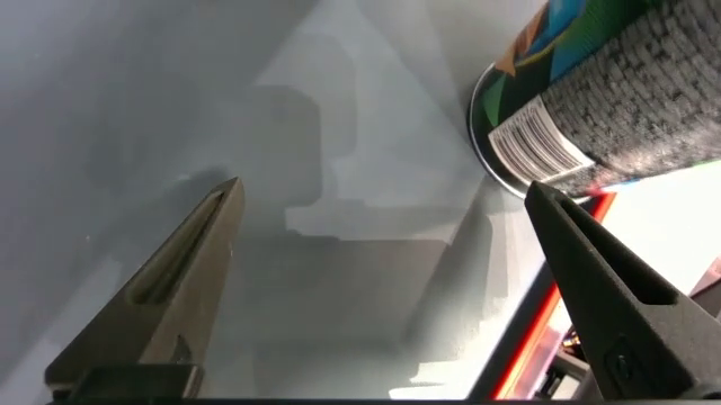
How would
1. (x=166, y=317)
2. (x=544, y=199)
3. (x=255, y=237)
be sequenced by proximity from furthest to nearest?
1. (x=255, y=237)
2. (x=544, y=199)
3. (x=166, y=317)

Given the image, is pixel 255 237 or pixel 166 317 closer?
pixel 166 317

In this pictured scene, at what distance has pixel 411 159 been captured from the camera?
145 millimetres

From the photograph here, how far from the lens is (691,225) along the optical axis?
154 mm

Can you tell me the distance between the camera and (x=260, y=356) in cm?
13.0

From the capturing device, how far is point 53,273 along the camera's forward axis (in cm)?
13.2

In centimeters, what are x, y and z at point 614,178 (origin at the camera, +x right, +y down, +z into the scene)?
(7.3, -1.0, 10.6)

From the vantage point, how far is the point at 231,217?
0.11 m

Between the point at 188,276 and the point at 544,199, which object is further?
the point at 544,199

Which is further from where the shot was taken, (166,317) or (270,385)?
(270,385)

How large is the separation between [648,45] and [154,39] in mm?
162

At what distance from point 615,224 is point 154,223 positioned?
0.18 meters

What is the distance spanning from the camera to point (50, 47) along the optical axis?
14.5 cm

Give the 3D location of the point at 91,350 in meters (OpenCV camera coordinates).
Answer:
(-0.050, 0.025, 0.069)

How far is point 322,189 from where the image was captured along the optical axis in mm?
141

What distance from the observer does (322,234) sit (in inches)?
5.44

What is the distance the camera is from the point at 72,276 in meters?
0.13

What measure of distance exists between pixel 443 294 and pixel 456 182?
0.04 meters

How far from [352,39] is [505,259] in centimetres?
10.7

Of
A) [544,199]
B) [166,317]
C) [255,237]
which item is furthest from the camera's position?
[255,237]

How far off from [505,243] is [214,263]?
10.4 centimetres

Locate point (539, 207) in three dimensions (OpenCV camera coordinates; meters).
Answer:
(0.058, -0.002, 0.119)

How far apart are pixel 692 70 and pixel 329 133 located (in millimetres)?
106
